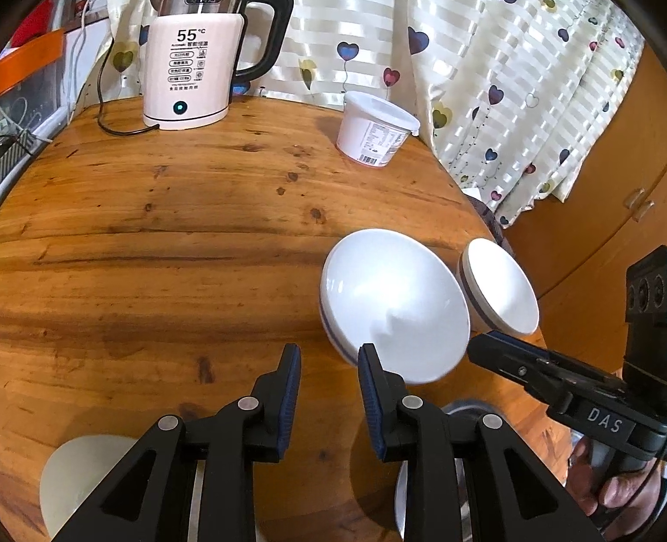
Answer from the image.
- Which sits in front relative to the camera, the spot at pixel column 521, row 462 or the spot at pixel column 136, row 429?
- The spot at pixel column 521, row 462
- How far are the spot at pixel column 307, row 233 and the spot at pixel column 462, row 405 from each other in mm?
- 202 millimetres
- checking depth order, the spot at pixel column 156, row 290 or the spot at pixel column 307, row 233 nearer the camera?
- The spot at pixel column 156, row 290
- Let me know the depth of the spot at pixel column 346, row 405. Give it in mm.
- 172 millimetres
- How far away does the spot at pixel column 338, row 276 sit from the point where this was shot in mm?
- 162 millimetres
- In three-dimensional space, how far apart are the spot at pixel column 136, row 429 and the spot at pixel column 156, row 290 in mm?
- 104 millimetres
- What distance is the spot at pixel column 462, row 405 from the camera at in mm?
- 158 millimetres
